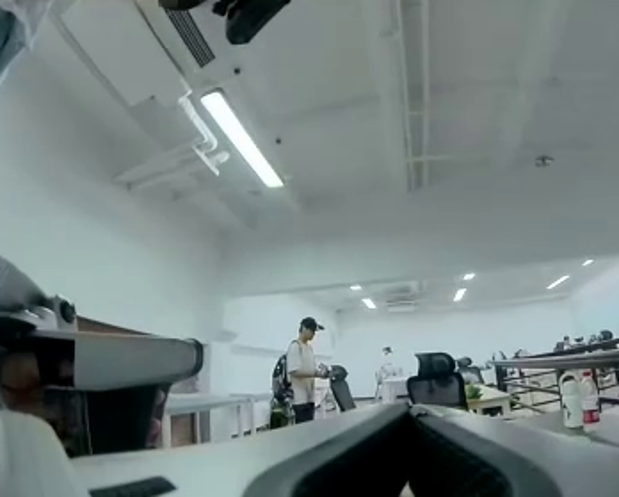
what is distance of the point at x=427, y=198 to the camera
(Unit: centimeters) 335.0 cm.
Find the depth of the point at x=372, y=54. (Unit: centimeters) 194.1 cm.
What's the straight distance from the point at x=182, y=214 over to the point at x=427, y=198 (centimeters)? 326.7 cm.
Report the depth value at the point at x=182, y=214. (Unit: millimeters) 3711 mm.
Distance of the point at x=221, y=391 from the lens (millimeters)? 3841 mm.
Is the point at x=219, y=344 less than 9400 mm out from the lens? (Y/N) Y.
